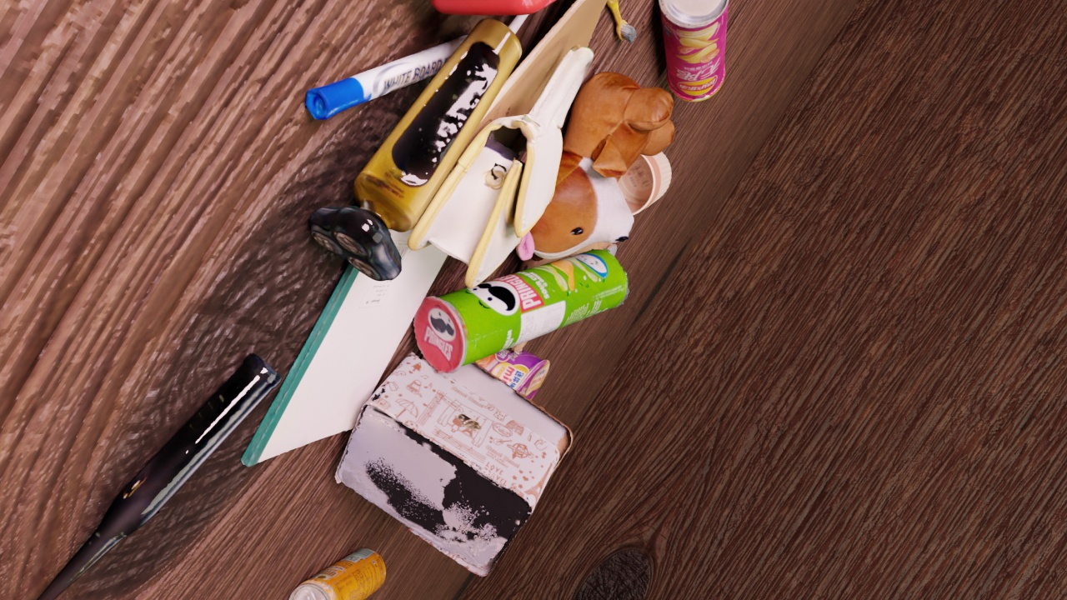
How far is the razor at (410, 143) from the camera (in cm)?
44.7
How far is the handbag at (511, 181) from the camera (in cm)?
55.8
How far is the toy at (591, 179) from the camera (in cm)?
73.8
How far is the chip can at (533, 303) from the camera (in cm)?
75.5
